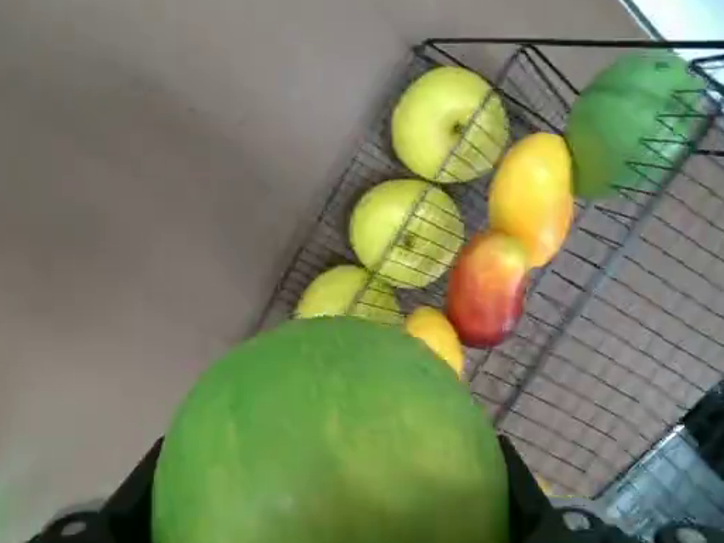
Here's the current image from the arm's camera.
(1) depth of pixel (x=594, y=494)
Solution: 72.5 centimeters
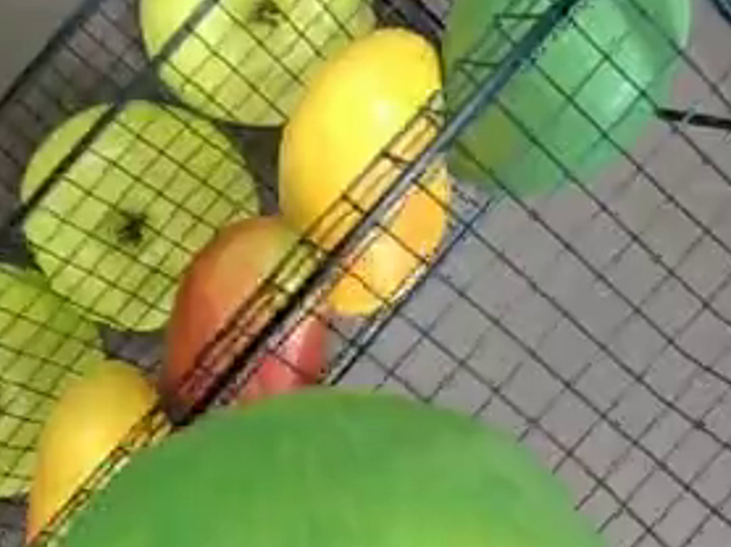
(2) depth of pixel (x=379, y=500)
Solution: 11.1 centimeters
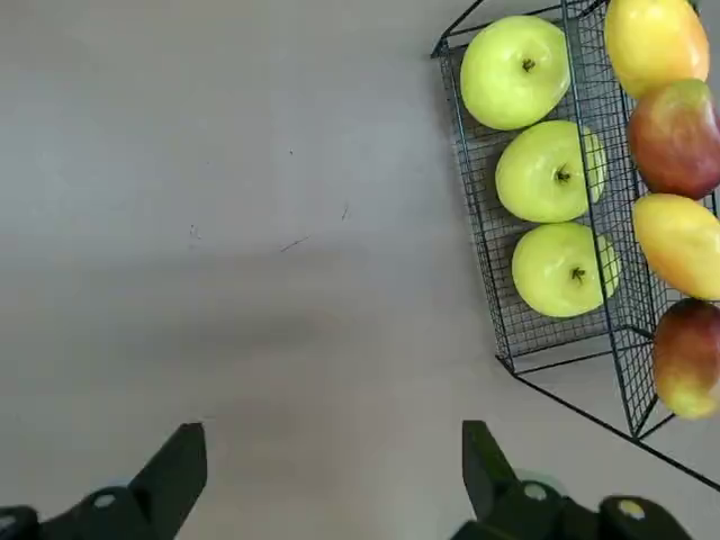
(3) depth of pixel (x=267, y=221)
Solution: 54.7 centimeters
